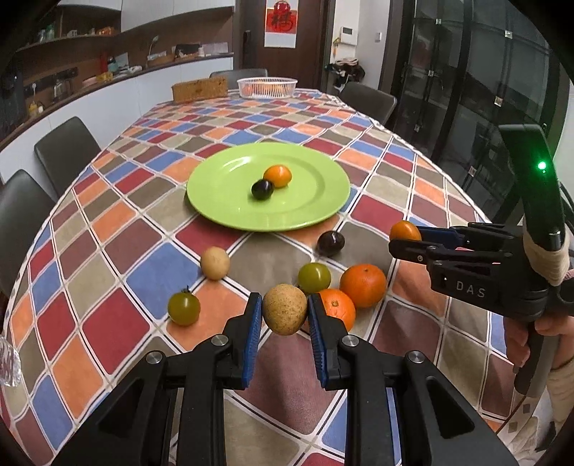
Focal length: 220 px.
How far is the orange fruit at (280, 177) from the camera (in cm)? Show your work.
Actual size ≈ 3.4 cm
Opposite edges: (268, 167), (288, 183)
Apparent size = √((288 − 268)² + (183 − 167)²) = 26 px
Depth = focal length × actual size ÷ apparent size = 220 × 3.4 ÷ 26 = 28.8 cm
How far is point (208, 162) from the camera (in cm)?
30.9
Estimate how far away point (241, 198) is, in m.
0.27
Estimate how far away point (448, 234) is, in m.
0.16
